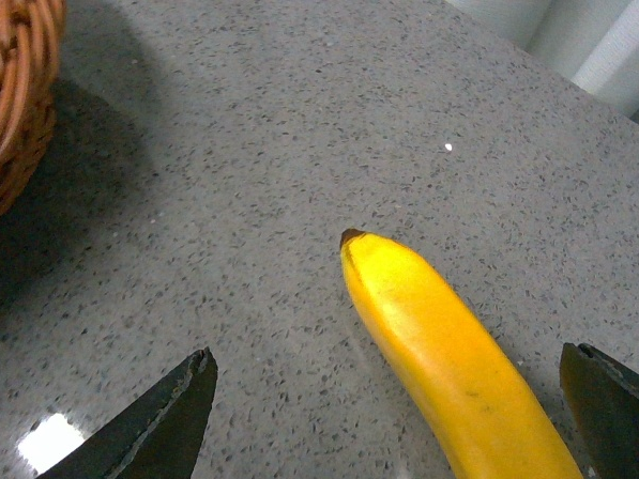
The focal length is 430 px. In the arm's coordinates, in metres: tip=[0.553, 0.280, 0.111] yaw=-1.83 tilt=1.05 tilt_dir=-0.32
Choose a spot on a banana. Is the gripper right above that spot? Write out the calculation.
Banana: pixel (453, 370)
Spot straight below the gripper: (336, 414)
Gap right in the picture ≈ 0.034 m
Gap up in the picture ≈ 0.009 m
Picture right, in the arm's axes = (cos(yaw), sin(yaw)) = (cos(-1.83), sin(-1.83)) = (-0.256, -0.967)
Picture up, in the arm's axes = (-sin(yaw), cos(yaw)) = (0.967, -0.256)
Move = gap right × picture right + gap up × picture up = 0.034 × (-0.256, -0.967) + 0.009 × (0.967, -0.256) = (0.000, -0.035) m
Goal = tip + move = (0.553, 0.280) + (0.000, -0.035) = (0.553, 0.245) m
Length of the move = √(0.000² + (-0.035)²) = 0.035 m
Lined up (within 0.02 m)? 0.035 ≥ 0.02, so no
